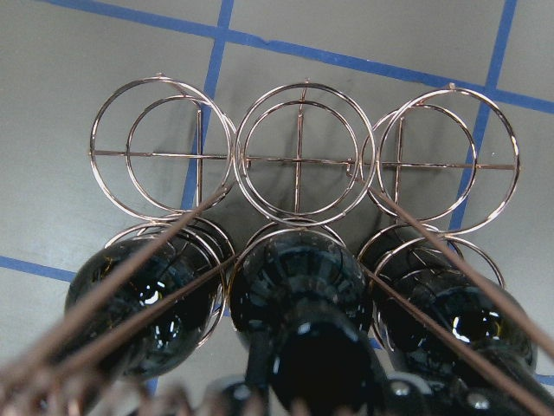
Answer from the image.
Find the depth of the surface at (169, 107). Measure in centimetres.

35.1

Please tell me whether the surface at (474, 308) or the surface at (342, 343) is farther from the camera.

surface at (474, 308)

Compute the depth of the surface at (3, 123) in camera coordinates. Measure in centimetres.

35.4

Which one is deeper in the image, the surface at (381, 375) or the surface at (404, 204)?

surface at (404, 204)

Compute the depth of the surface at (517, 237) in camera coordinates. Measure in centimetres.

35.4

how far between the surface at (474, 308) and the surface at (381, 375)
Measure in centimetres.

9.0

